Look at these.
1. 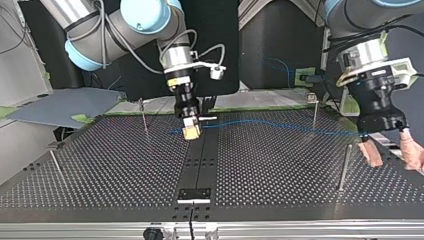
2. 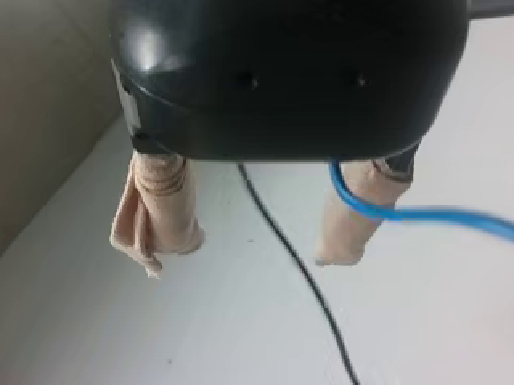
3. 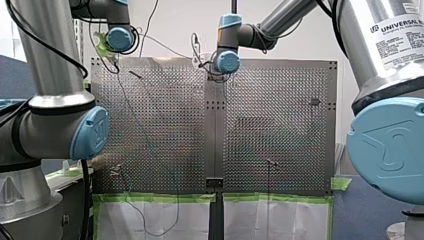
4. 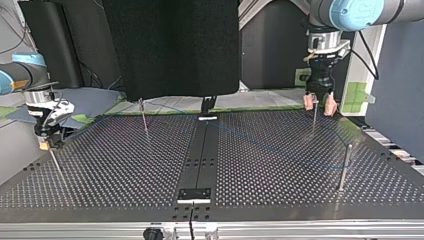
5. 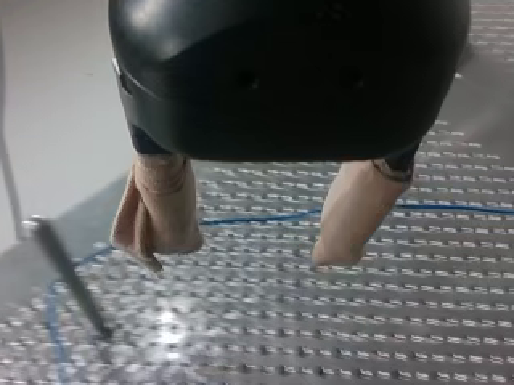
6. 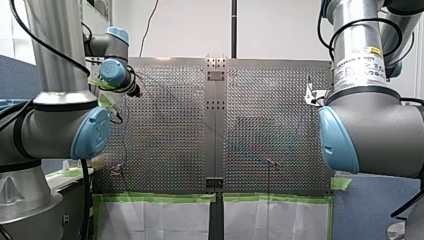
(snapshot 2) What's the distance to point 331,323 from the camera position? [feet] Close to 3.7 feet.
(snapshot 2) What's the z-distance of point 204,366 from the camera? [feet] Roughly 4.1 feet.
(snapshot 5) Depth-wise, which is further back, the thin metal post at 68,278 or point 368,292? Point 368,292 is further away.
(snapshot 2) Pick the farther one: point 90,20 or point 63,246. Farther: point 90,20
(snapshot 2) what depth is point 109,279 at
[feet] 5.4 feet.
